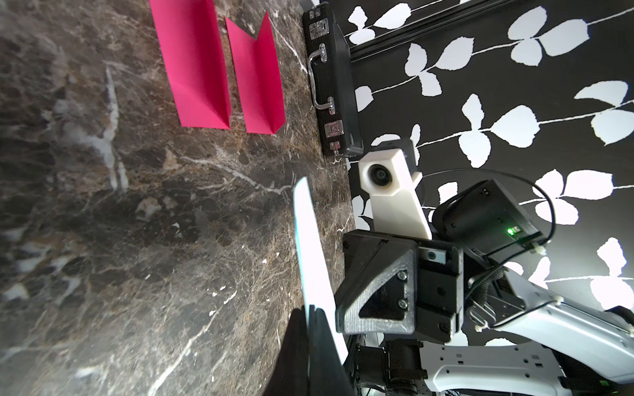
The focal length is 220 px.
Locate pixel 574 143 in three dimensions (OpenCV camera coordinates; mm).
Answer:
(669, -117, 561)

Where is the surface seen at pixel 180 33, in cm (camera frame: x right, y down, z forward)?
(-10.8, -12.3, 18.3)

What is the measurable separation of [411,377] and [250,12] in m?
0.59

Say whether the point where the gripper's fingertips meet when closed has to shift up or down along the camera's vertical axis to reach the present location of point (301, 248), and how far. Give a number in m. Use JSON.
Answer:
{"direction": "up", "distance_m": 0.029}

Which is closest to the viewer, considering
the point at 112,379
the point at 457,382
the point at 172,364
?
the point at 112,379

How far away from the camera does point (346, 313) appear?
0.12 meters

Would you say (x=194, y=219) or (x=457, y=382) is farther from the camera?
(x=457, y=382)

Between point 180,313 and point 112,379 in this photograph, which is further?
point 180,313

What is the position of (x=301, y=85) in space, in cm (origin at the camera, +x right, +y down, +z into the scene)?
(-1.8, -19.2, 42.6)

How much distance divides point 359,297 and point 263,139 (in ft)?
0.70

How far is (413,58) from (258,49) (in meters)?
0.60

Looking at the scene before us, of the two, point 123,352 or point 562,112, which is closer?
point 123,352

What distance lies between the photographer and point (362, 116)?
30.03 inches

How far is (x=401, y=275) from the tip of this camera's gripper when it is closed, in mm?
89

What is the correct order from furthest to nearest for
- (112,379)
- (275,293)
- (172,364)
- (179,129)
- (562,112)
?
(562,112) > (275,293) > (179,129) > (172,364) > (112,379)

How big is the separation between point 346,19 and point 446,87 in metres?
0.35

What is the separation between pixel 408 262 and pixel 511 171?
0.68m

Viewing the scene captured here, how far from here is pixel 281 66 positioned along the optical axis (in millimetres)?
360

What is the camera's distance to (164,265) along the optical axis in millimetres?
150

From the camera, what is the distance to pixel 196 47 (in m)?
0.20

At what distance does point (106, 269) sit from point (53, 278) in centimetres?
2.0

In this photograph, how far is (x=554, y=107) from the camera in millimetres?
572

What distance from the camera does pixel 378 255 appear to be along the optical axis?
15.0 centimetres

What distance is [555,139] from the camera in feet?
1.89

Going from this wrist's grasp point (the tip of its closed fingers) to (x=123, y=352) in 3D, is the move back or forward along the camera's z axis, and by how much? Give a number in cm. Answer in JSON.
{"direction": "forward", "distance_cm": 2.8}

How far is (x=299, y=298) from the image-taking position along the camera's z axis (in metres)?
0.31

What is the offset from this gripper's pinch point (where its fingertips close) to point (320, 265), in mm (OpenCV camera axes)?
(4, -18, 9)
